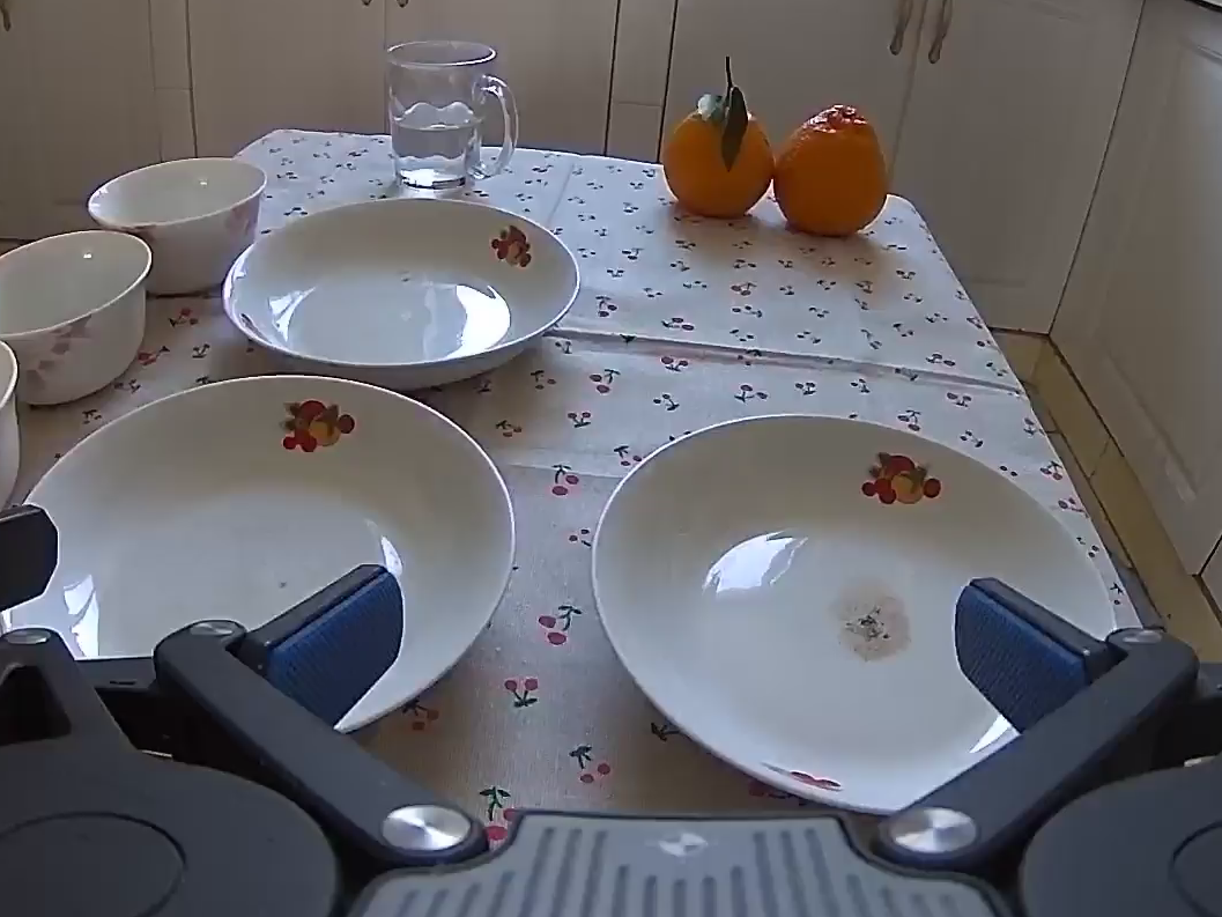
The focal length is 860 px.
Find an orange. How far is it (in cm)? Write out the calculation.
Location: (829, 169)
Edges: (810, 119), (849, 234)
Span in pixels = √((849 - 810)² + (234 - 119)²) = 121 px
Physical span ≈ 8.5 cm
Distance = focal length × physical span / span in pixels = 860 × 8.5 / 121 = 60.4 cm
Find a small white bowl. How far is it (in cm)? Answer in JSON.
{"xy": [200, 221], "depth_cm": 38.8}
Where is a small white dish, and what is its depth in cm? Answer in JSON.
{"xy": [784, 570], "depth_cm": 30.7}
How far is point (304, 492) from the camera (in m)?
0.304
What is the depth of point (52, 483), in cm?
24.7
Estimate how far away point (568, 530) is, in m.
0.319
